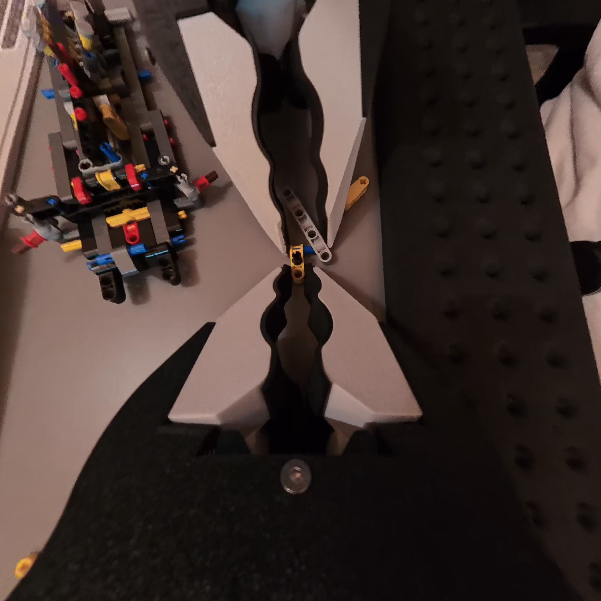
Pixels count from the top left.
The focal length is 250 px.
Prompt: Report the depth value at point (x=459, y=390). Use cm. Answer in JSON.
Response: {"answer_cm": 11.7}

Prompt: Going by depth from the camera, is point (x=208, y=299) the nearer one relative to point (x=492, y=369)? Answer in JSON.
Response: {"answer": false}

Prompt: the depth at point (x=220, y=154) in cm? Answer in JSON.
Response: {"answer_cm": 11.5}

